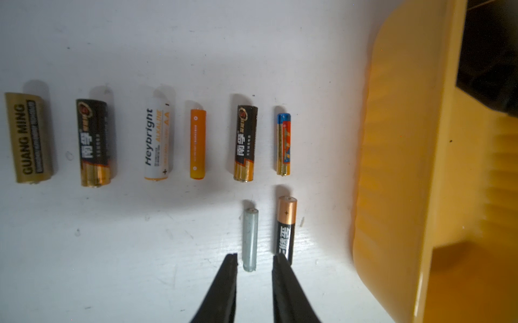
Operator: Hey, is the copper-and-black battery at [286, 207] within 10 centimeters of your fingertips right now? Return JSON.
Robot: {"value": true}
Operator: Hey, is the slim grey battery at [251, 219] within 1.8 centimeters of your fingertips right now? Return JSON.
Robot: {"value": false}
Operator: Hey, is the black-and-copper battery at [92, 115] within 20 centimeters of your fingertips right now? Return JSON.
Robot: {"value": true}
